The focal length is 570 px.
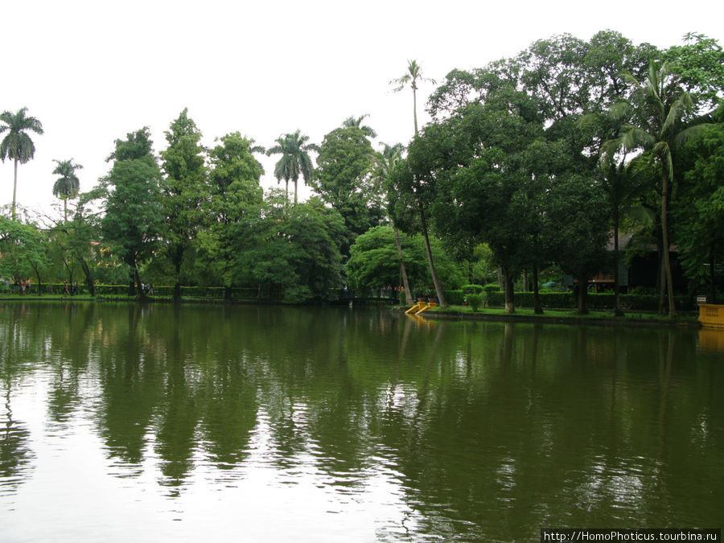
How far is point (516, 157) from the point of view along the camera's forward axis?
26844mm

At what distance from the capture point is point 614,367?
12.3 meters

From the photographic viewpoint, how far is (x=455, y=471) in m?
5.29

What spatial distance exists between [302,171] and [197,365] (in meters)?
45.0

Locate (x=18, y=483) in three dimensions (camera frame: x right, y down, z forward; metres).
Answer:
(-2.93, 1.81, 4.84)

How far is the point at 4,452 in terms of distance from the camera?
18.6ft

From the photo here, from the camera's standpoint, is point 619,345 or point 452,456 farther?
point 619,345

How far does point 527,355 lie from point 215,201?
123 feet

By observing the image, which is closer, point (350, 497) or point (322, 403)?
point (350, 497)

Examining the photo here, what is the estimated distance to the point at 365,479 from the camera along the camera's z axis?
5074 millimetres

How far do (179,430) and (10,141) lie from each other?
58.1 m

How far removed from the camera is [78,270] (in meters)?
49.1

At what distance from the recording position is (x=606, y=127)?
2680 centimetres

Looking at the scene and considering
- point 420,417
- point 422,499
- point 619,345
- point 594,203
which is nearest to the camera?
point 422,499

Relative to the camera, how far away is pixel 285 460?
5566 millimetres

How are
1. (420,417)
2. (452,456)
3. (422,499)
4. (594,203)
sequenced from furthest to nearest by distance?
(594,203)
(420,417)
(452,456)
(422,499)

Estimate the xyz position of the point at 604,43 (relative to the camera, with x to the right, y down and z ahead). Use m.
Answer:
(12.14, -11.40, 28.39)

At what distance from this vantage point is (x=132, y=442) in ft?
19.9

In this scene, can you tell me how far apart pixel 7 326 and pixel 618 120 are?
88.1ft

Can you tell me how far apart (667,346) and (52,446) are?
16680 mm

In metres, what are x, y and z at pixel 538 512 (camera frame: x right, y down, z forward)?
(1.37, 1.86, 4.39)

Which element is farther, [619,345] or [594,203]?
[594,203]

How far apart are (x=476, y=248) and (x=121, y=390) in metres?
38.6
